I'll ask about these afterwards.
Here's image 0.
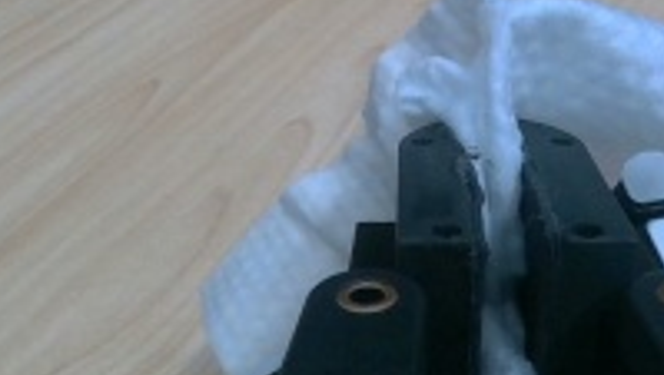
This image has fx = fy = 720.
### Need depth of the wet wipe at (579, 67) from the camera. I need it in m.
0.102

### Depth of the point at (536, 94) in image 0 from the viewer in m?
0.105

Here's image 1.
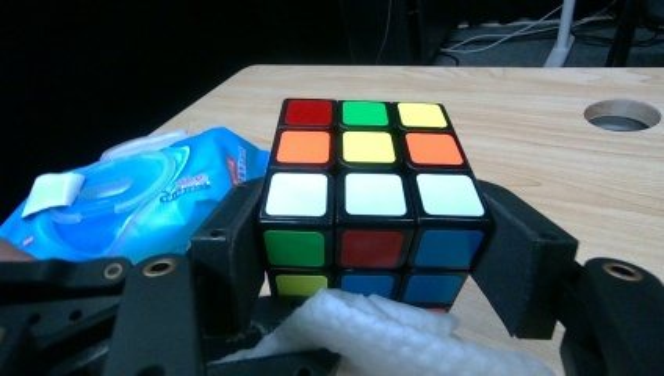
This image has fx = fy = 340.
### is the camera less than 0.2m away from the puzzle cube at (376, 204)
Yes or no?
yes

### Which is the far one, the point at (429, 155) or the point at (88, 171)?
point at (88, 171)

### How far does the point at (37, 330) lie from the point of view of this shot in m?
0.087

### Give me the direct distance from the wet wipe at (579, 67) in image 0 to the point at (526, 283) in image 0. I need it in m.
0.035

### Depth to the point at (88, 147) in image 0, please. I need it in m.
0.279

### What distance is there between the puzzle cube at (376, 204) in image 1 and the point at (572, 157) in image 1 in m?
0.259

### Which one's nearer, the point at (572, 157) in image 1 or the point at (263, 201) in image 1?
point at (263, 201) in image 1

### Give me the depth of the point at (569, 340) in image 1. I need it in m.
0.065

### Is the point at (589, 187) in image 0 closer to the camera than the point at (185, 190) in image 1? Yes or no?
yes

